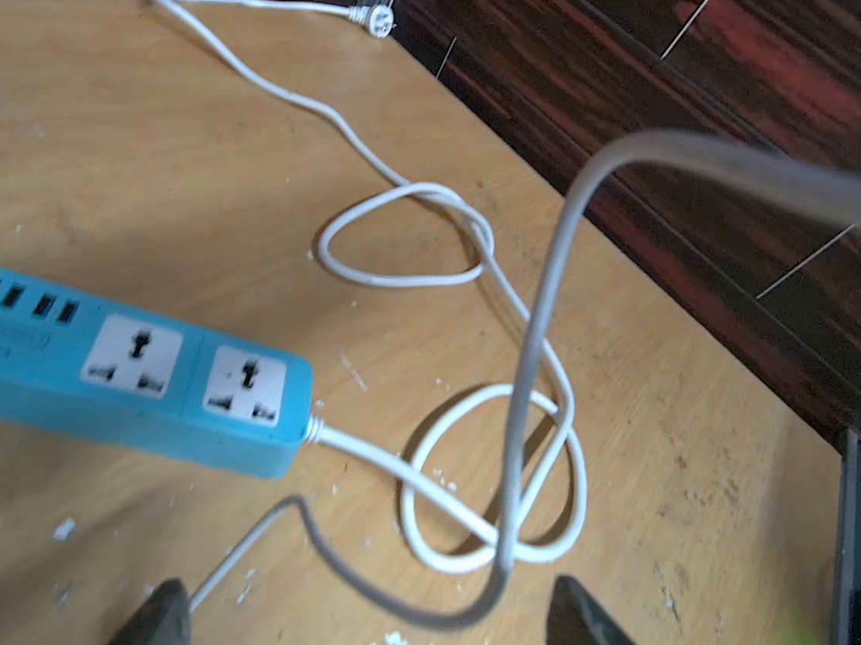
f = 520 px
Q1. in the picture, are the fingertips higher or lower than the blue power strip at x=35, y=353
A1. lower

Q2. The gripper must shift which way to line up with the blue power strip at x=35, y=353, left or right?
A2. left

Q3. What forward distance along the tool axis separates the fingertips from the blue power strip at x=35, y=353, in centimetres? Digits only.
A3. 11.4

